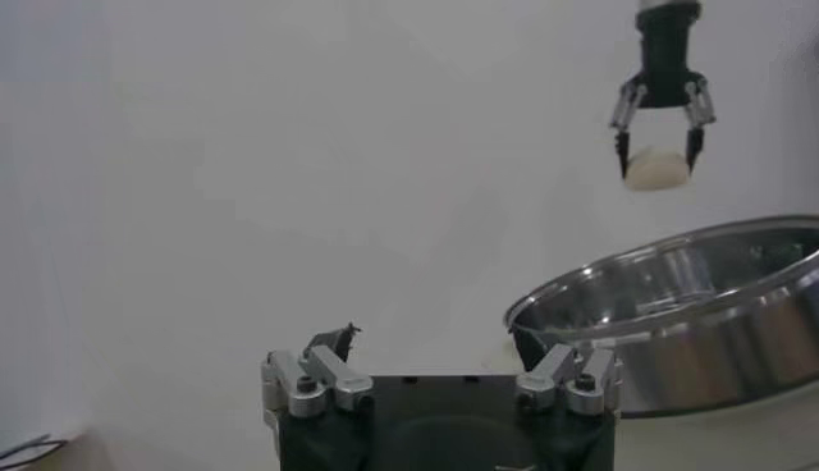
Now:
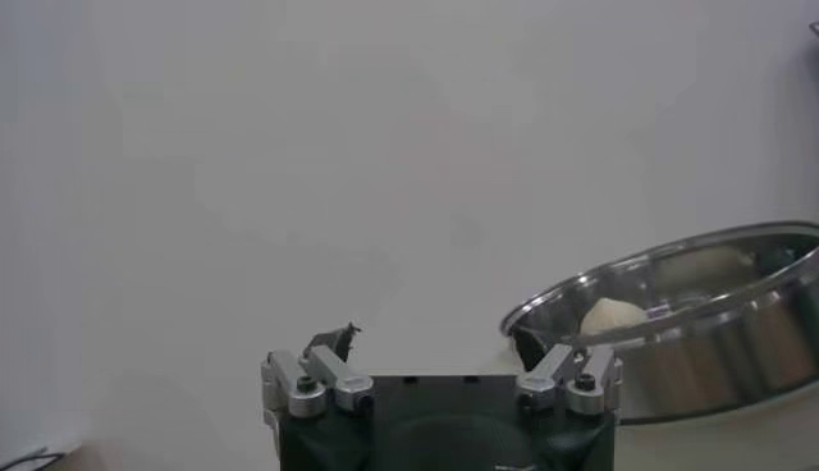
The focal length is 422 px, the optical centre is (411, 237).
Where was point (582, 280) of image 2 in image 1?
[587, 272]
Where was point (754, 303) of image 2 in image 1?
[763, 299]
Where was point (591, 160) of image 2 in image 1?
[596, 151]
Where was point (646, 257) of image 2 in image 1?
[652, 250]
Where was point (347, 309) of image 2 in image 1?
[349, 299]
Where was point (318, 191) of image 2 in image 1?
[320, 180]
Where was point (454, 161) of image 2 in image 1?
[458, 151]
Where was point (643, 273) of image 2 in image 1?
[648, 265]
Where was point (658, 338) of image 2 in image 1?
[664, 333]
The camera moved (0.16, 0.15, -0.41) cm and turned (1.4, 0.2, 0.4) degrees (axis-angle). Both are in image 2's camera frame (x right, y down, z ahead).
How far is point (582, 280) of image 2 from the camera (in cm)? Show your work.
Match in image 1: (587, 272)
Lens distortion: small
With the camera's turn undone = (587, 272) rotated by (-1.4, -0.2, -0.4) degrees = (586, 281)
Shift in x = 586 - 582 = 4 px, too small to triangulate
Estimated depth ≈ 52.9 cm
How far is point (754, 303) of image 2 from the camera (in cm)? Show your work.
Match in image 1: (763, 299)
Lens distortion: small
With the camera's turn undone = (763, 299) rotated by (-1.4, -0.2, -0.4) degrees = (762, 307)
Shift in x = 762 - 754 = 8 px, too small to triangulate
Estimated depth ≈ 28.3 cm
